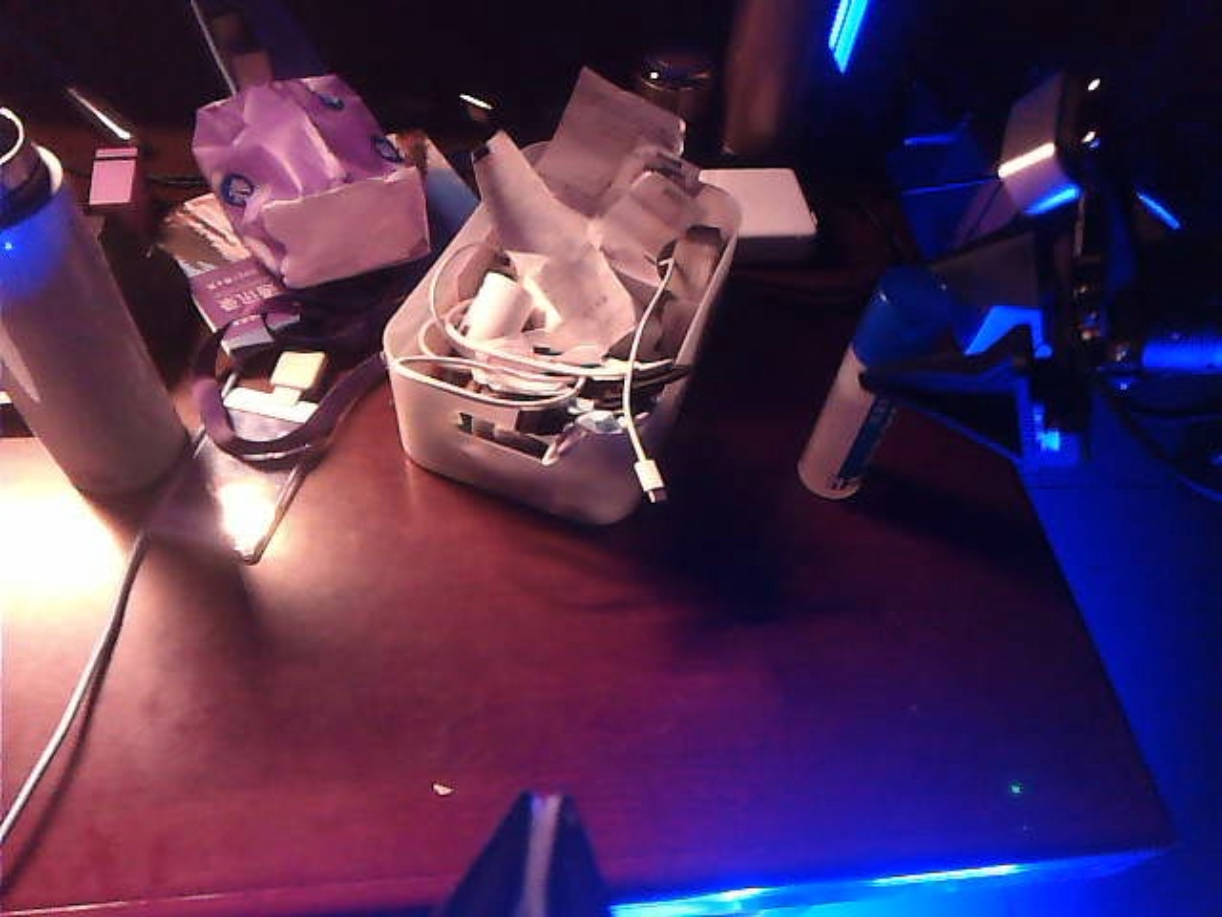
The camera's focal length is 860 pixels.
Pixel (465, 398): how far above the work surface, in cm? 7.6 cm
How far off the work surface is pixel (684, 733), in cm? 0.0 cm
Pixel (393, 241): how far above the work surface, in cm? 3.9 cm
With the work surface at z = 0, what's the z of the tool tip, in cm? 32.3 cm
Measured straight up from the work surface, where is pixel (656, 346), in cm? 6.0 cm
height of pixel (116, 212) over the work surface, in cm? 3.1 cm
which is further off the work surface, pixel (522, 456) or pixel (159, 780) Pixel (522, 456)
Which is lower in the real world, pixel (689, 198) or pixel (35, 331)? Pixel (689, 198)
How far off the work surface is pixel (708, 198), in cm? 8.1 cm
